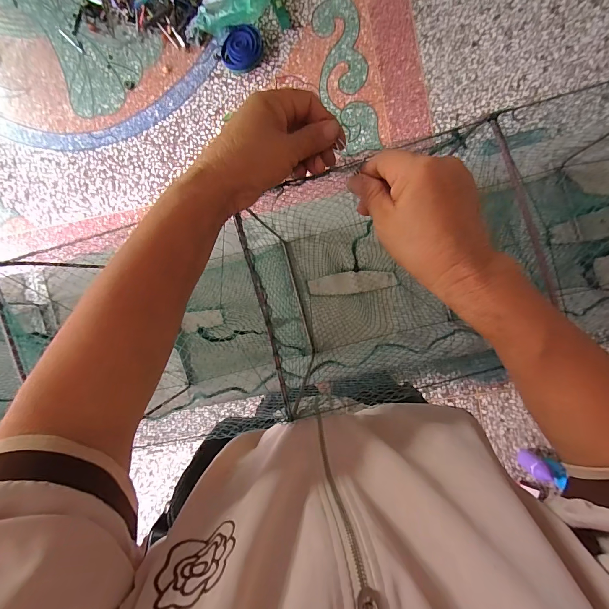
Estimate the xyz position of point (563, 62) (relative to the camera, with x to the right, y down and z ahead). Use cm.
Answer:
(86.2, -80.5, 108.6)

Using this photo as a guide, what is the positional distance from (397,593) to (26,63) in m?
1.95

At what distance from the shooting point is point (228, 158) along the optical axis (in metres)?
0.21

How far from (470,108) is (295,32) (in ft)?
2.25

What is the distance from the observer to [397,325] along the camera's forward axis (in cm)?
51.4

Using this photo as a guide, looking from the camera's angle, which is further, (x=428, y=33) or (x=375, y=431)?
(x=428, y=33)

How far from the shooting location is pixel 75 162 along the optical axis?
1287 mm

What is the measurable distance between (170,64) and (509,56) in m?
1.21

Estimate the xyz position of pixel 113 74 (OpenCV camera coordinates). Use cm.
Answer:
(-74.0, -89.4, 126.5)

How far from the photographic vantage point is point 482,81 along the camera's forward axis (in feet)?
3.64

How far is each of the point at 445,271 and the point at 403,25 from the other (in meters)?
1.36

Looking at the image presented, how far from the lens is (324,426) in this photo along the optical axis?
0.29 metres

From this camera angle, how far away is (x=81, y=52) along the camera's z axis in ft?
4.17

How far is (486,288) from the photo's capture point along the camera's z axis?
20.3 cm

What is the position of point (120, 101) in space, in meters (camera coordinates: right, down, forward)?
(-0.716, -0.791, 1.268)

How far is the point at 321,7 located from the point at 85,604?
158.6 centimetres

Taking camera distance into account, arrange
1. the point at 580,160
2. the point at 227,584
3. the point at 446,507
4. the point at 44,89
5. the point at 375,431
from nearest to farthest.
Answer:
the point at 227,584, the point at 446,507, the point at 375,431, the point at 580,160, the point at 44,89

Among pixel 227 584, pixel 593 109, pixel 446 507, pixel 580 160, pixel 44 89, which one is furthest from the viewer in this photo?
pixel 44 89

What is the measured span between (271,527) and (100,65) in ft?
5.56

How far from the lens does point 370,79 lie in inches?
45.80

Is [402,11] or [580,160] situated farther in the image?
[402,11]

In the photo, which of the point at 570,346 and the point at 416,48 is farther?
the point at 416,48

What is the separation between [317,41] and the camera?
3.866 ft
